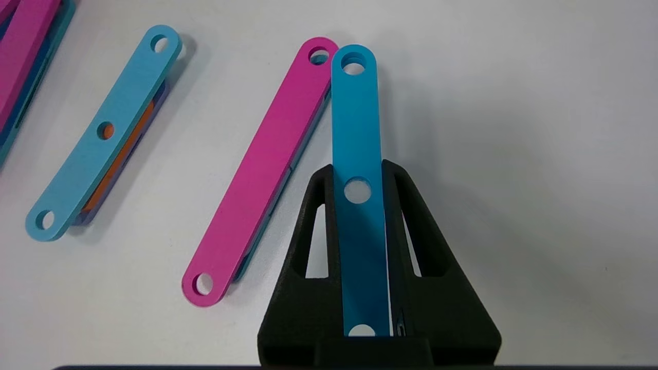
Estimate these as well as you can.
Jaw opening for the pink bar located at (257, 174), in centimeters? About 2.0 cm across.
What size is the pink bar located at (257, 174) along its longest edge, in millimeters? 129 mm or so.
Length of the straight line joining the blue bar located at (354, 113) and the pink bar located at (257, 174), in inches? I get 2.0 in.
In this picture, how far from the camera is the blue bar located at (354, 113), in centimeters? It's roughly 12.9 cm from the lens.
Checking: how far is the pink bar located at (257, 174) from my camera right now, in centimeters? Maybe 14.5 cm.
